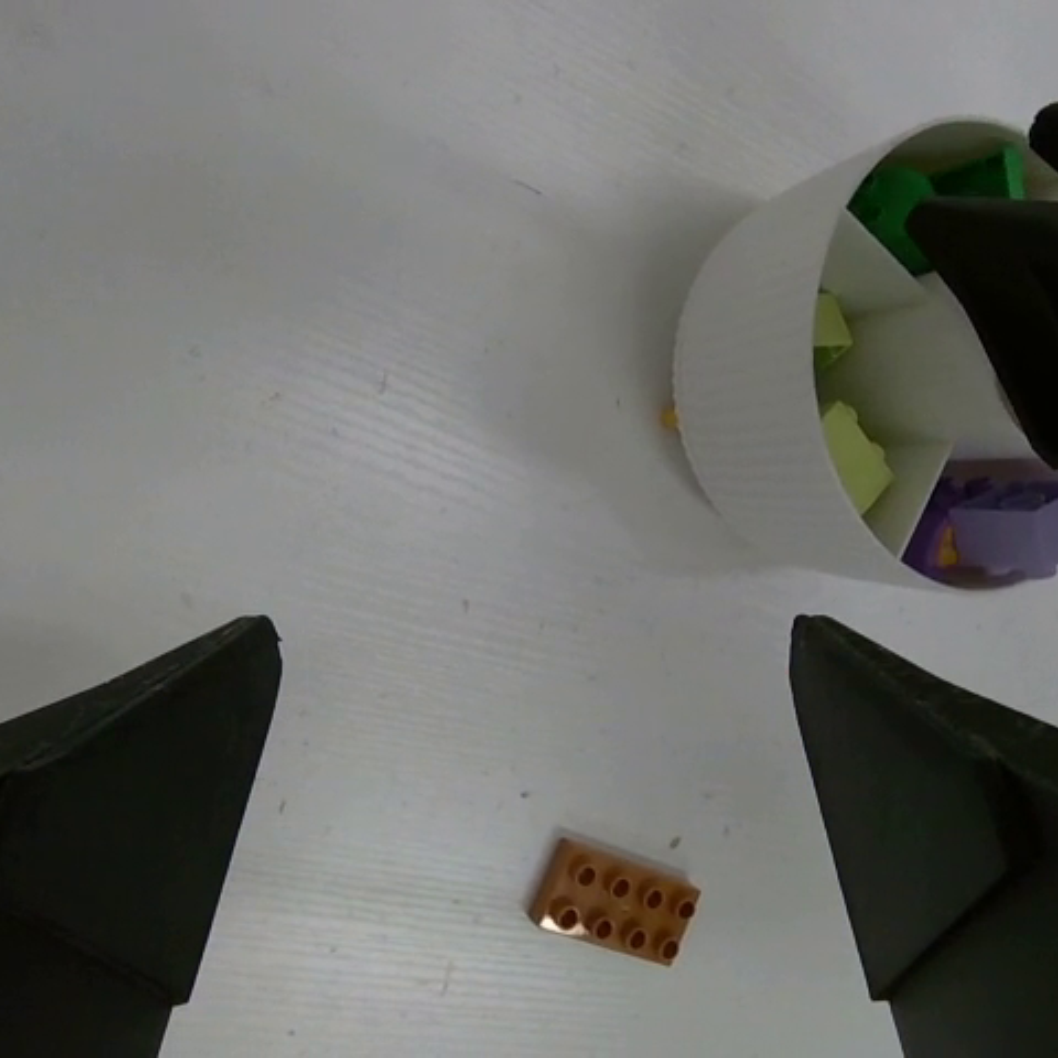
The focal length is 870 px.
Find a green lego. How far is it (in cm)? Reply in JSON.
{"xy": [999, 175], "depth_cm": 27.6}
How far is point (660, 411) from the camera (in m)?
0.331
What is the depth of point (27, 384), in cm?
24.3
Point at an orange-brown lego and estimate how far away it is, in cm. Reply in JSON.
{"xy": [596, 898], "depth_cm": 32.3}
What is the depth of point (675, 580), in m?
0.339
